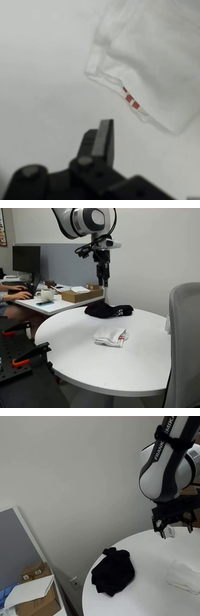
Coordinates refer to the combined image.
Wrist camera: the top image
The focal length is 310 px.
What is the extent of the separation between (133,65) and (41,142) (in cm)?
20.7

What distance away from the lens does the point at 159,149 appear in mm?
474

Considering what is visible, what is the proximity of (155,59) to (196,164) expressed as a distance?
18.1 cm

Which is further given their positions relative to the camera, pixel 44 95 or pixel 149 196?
pixel 44 95

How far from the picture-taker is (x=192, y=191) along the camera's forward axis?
0.486 m

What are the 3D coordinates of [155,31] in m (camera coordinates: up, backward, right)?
(0.092, -0.399, 0.074)

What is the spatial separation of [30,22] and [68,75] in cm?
8.9

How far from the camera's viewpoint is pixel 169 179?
491 mm

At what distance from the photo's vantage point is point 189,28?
38.7cm

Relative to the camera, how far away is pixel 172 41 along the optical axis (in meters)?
0.399

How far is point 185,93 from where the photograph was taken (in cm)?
42.2

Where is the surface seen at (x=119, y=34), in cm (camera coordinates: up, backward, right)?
(8.9, -41.3, 2.7)

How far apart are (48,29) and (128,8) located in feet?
0.372

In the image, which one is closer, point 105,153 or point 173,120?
point 105,153

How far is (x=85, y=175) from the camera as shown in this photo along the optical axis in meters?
0.110

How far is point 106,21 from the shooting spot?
1.343 feet
